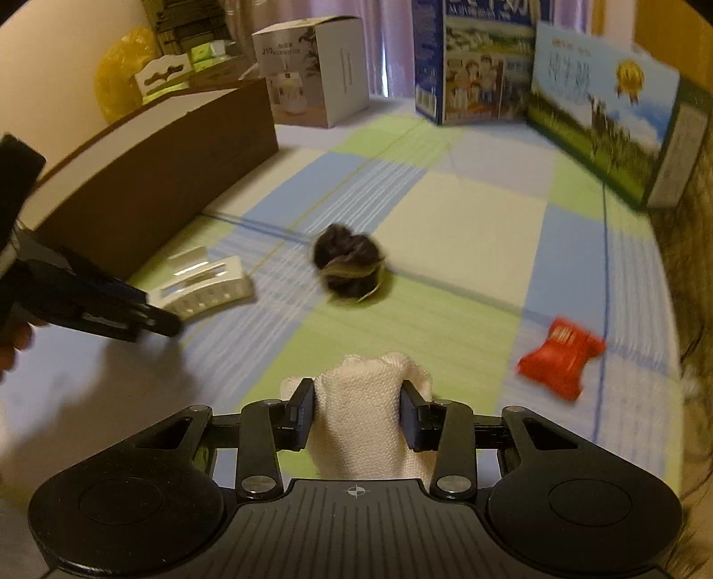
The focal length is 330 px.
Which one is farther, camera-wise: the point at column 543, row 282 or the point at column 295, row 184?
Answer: the point at column 295, row 184
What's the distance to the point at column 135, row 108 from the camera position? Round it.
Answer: roughly 110 centimetres
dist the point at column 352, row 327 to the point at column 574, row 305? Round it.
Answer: roughly 18 centimetres
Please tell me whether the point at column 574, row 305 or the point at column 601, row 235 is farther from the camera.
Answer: the point at column 601, row 235
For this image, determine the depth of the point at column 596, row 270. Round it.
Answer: roughly 25 centimetres
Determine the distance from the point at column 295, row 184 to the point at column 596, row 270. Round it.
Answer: roughly 33 centimetres
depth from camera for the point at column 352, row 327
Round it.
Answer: roughly 23 centimetres
